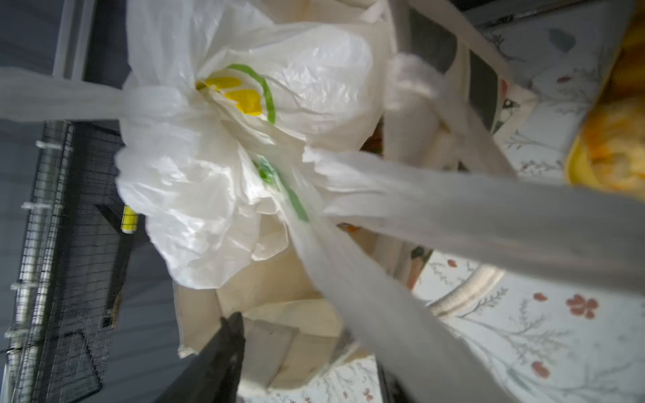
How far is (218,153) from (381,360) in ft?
0.301

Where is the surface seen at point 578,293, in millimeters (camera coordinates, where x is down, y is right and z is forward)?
(72, 214, 181)

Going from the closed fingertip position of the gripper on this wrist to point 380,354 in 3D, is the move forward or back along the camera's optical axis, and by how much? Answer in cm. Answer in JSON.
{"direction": "back", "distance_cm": 3.1}

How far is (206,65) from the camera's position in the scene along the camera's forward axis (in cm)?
8.9

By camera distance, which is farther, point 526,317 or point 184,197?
point 526,317

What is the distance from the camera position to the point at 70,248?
0.390m

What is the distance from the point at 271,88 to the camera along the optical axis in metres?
0.097

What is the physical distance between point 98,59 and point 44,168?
0.184 metres

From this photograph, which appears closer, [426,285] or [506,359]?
[506,359]

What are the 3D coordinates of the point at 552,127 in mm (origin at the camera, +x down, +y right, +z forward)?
(-58, 218, 203)

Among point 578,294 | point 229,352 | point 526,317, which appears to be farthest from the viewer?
point 526,317

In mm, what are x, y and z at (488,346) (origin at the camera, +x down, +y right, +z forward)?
(135, 171, 217)

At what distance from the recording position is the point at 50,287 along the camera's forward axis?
38.1cm

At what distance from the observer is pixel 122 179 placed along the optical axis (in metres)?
0.102

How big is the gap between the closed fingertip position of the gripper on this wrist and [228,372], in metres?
0.033

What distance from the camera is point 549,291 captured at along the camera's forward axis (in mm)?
192

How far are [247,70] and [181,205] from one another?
2.43 inches

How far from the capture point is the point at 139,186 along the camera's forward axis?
0.098 metres

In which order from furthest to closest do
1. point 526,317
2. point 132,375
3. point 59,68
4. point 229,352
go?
point 132,375
point 59,68
point 526,317
point 229,352

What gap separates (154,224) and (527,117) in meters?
0.314

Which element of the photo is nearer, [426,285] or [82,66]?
[426,285]

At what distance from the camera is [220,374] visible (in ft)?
0.230

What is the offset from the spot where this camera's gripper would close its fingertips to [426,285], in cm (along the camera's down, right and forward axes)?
(4.7, 13.7, 17.1)

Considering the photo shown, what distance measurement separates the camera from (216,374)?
68 mm

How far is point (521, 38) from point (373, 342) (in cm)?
31.7

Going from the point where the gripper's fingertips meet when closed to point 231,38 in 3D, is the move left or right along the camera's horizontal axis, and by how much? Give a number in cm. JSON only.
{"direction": "left", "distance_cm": 2.9}

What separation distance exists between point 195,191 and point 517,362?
29.3cm
